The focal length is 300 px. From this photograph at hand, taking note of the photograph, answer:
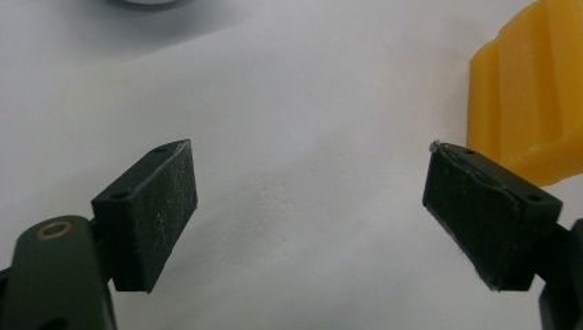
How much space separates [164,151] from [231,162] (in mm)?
57

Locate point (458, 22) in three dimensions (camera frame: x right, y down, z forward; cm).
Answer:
(13.1, -11.2, 23.2)

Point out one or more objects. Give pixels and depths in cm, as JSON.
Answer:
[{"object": "yellow block", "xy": [530, 88], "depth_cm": 14.8}]

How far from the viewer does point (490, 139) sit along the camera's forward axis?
0.16 metres

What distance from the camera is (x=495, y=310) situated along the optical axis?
5.64 inches

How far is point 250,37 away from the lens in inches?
7.29

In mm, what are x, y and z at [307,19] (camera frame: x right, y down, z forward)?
(11, -98, 201)

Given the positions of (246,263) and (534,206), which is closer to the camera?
(534,206)

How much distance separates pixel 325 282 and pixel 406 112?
11.4 cm

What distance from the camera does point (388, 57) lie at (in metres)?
0.20

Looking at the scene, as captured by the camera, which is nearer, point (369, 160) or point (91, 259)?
point (91, 259)

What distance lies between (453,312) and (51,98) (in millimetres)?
218

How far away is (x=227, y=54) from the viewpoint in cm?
17.6

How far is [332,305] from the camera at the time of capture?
0.426 feet

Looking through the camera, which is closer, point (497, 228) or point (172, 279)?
point (497, 228)

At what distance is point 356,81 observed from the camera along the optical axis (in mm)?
187

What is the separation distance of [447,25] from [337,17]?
9.0 centimetres

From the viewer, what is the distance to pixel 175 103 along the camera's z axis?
15.6 centimetres
